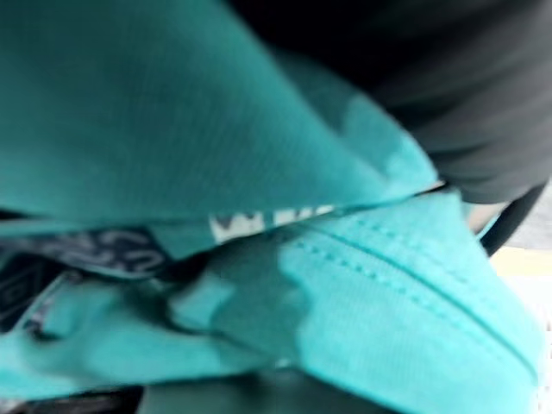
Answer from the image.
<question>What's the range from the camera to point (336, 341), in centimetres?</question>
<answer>The camera is separated from point (336, 341) by 6.1 cm.</answer>
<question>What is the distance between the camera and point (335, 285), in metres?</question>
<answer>Relative to the camera, point (335, 285) sits at a depth of 0.064 m.</answer>
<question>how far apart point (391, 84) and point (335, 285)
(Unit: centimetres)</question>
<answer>The segment joining point (391, 84) and point (335, 285) has a length of 4.9 cm.</answer>
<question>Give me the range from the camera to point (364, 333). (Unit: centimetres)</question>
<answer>Point (364, 333) is at a depth of 6.2 cm.</answer>
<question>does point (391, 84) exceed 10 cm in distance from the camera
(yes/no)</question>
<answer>no</answer>
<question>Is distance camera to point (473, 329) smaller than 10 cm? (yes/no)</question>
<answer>yes</answer>
